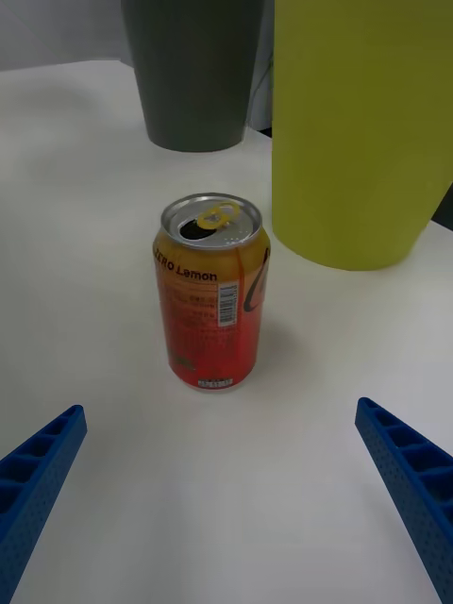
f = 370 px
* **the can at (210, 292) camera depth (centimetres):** 19.5
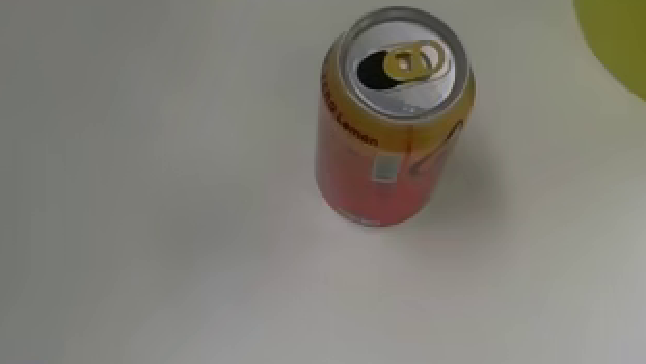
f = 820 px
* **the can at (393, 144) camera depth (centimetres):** 33.4
